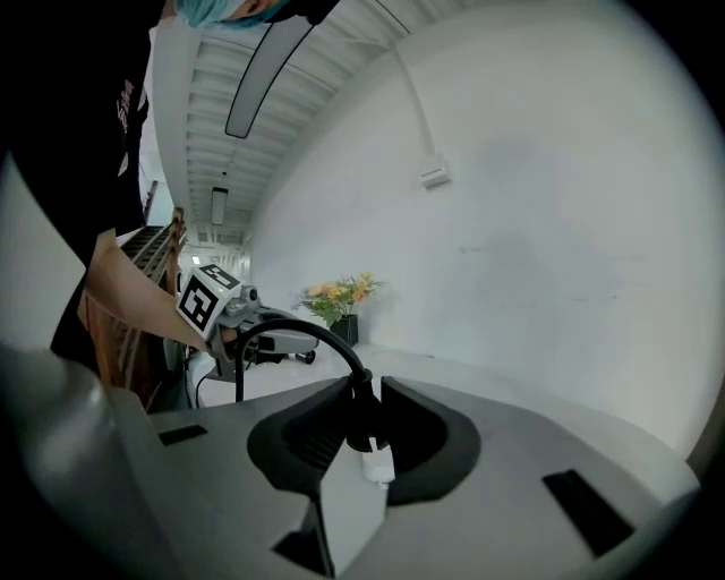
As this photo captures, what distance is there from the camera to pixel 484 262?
39.6 centimetres

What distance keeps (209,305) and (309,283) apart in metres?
0.94

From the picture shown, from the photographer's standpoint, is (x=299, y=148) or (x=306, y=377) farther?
(x=299, y=148)

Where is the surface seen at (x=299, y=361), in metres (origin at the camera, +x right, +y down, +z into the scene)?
(-0.219, 0.247, 0.539)

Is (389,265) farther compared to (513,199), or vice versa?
(389,265)

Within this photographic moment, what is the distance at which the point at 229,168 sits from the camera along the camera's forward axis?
5.386 feet

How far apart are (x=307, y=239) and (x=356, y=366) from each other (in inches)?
44.77

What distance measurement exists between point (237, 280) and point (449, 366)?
1.764 ft

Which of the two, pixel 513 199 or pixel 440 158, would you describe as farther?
pixel 440 158

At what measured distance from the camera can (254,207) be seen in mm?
2751

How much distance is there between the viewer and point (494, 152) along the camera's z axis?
33.5cm

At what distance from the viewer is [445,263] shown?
47.5cm

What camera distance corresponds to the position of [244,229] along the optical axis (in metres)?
3.15

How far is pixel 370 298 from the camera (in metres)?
0.69

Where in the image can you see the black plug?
[363, 435]

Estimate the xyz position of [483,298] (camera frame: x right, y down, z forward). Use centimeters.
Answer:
(31.8, 2.3, 40.1)

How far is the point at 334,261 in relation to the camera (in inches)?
34.34

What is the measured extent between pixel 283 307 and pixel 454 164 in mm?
1526
